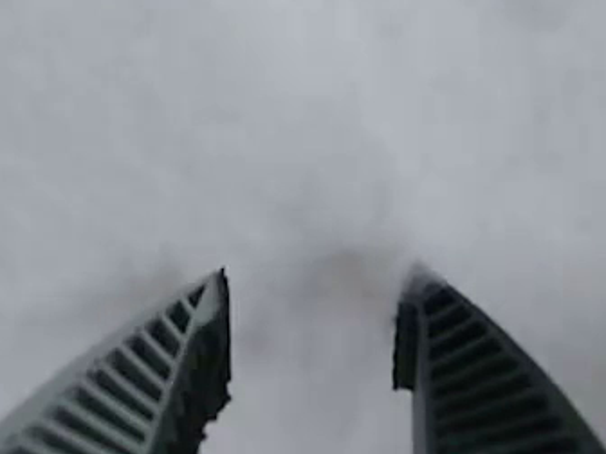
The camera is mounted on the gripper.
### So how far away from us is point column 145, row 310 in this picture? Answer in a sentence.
Point column 145, row 310 is at a depth of 11 centimeters.

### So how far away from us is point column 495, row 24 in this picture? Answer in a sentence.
Point column 495, row 24 is at a depth of 10 centimeters.

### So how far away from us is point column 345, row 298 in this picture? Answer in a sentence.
Point column 345, row 298 is at a depth of 11 centimeters.

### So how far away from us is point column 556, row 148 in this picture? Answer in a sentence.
Point column 556, row 148 is at a depth of 11 centimeters.

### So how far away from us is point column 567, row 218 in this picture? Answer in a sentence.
Point column 567, row 218 is at a depth of 11 centimeters.

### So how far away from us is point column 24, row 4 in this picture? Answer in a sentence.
Point column 24, row 4 is at a depth of 10 centimeters.

